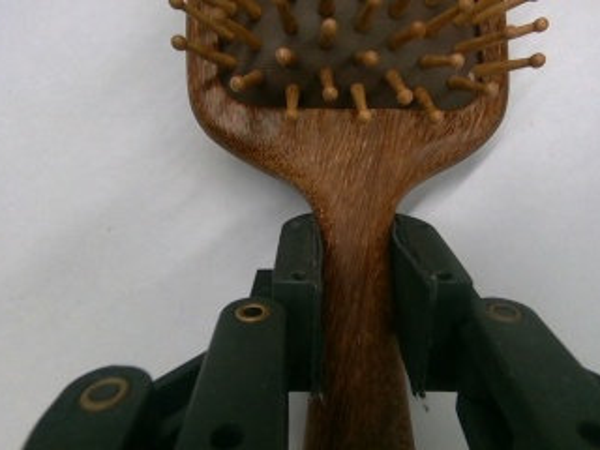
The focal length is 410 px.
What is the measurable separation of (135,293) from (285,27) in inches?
3.18

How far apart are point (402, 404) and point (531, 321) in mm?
31

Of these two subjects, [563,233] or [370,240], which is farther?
[563,233]

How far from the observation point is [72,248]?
11.9cm

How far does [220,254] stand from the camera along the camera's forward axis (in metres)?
0.116

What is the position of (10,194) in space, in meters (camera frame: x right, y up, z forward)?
(-0.086, 0.009, 0.124)

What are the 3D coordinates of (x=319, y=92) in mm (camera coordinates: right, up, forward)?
(4, 28, 86)

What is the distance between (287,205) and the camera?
11.7 cm

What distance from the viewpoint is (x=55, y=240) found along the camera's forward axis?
12.0 cm

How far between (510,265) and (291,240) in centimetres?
6.5

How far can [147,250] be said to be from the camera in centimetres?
11.8

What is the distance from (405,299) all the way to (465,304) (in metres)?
0.012

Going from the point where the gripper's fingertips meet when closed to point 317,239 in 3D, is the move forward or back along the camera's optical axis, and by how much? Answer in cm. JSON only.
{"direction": "back", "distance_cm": 2.8}

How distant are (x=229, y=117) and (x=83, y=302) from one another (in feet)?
0.232

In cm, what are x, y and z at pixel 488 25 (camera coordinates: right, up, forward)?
(4.3, 4.5, 9.0)

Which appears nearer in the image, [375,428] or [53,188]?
[375,428]

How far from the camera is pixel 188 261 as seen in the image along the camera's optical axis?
0.382 feet

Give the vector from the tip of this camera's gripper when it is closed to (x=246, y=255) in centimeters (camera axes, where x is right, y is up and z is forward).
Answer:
(-2.8, -0.1, 0.2)

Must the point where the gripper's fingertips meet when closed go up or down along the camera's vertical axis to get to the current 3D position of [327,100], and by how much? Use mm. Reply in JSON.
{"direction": "up", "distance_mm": 34}

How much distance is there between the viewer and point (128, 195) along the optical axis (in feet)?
0.397

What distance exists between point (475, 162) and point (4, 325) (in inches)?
5.58

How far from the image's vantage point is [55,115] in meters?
0.127

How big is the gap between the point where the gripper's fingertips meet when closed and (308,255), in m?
0.036

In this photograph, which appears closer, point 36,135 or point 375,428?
point 375,428

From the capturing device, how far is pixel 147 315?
11.4 cm
